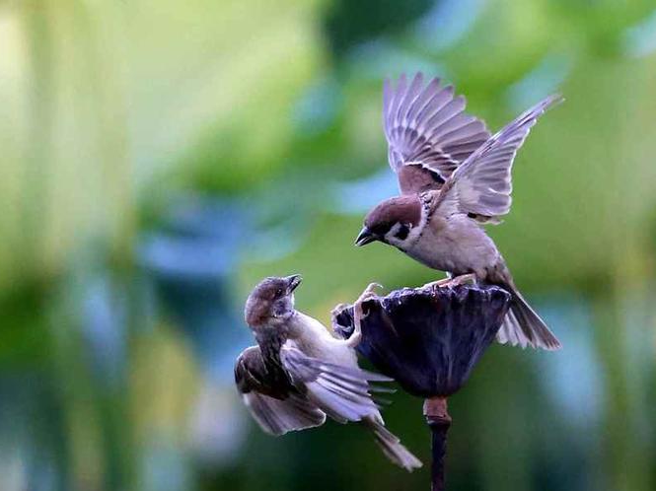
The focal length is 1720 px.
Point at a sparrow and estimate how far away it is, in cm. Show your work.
Pixel: (454, 193)
Opposite edges: (404, 75), (513, 345)
Apparent span = √((513 - 404)² + (345 - 75)²) = 291 px
Actual span ≈ 16.0 cm
Distance = focal length · actual span / apparent span = 1720 · 16.0 / 291 = 94.6 cm
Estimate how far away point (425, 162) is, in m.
1.01
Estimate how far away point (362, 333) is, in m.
0.86
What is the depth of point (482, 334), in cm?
85.0
